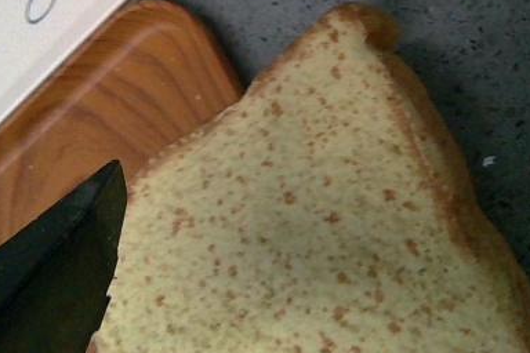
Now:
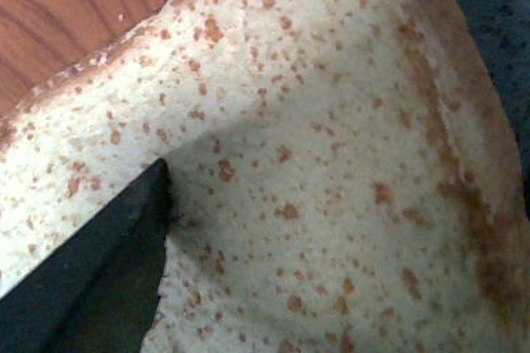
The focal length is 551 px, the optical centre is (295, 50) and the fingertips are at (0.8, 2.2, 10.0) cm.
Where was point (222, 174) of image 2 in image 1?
[286, 200]
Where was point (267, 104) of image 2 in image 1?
[314, 151]
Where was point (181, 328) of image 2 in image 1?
[261, 317]
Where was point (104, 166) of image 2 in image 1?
[196, 207]
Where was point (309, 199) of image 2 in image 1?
[345, 206]
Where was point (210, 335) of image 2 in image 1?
[284, 316]
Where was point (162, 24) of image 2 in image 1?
[242, 108]
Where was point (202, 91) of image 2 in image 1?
[270, 148]
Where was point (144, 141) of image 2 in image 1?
[226, 184]
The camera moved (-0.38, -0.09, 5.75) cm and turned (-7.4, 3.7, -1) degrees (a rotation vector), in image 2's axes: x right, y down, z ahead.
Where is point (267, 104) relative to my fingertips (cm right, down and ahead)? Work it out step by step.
Same point in image 1: (314, 151)
Lens distortion: small
Corrected for the turn = (314, 151) rotated by (7.4, -3.7, 1) degrees = (277, 79)
Parallax in y = 79 - 104 = -25 px
Pixels from centre = 79 - 50 = 29 px
Depth = (focal length × move down - pixels from centre × move ahead) / parallax = (551 × (-0.09) - 29 × 5.75) / (-25) = (-49.59 - 166.75) / (-25) = -216.34 / (-25) = 8.7 cm
Right of the camera = (x - centre x) × depth / focal length = (267 - 295) × 8.7 / 551 = -0.4 cm
Down from the camera = (y - centre y) × depth / focal length = (104 - 50) × 8.7 / 551 = 0.9 cm
Offset = (right, down, depth) - fingertips = (-0.4, 0.9, 8.7) - (0.8, 2.2, 10.0) = (-1.2, -1.3, -1.3) cm
Would closing now pinch that exact spot? no
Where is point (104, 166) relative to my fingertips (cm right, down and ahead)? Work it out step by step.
Same point in image 1: (196, 207)
Lens distortion: small
Corrected for the turn = (196, 207) rotated by (7.4, -3.7, 1) degrees = (160, 132)
Parallax in x = 160 - 104 = 56 px
Pixels from centre = 160 - 295 = -135 px
Depth = (focal length × move right - pixels from centre × move ahead) / parallax = (551 × (-0.38) - (-135) × 5.75) / 56 = (-209.38 - (-776.25)) / 56 = 566.87 / 56 = 10.1 cm
Right of the camera = (x - centre x) × depth / focal length = (104 - 295) × 10.1 / 551 = -3.5 cm
Down from the camera = (y - centre y) × depth / focal length = (166 - 50) × 10.1 / 551 = 2.1 cm
Offset = (right, down, depth) - fingertips = (-3.5, 2.1, 10.1) - (0.8, 2.2, 10.0) = (-4.3, -0.1, 0.1) cm
Would closing now pinch that exact spot? maybe
